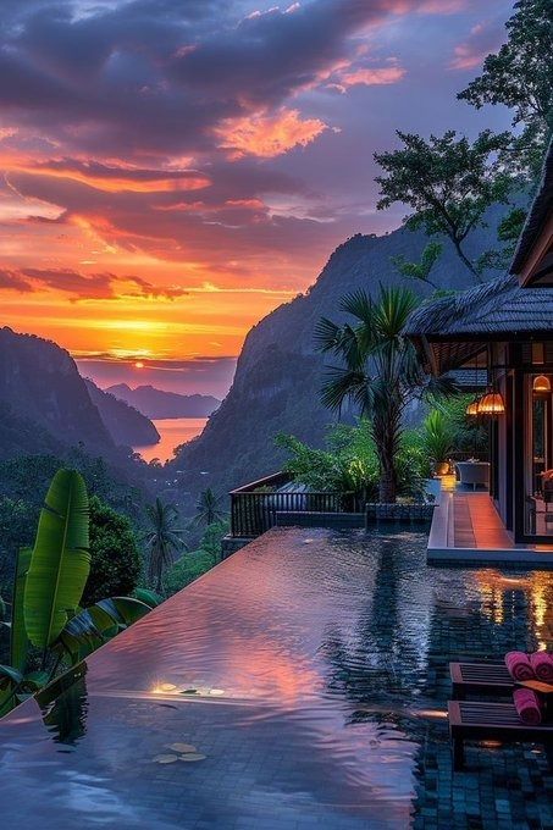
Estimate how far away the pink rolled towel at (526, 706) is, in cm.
467.2
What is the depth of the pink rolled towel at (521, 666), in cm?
513.9
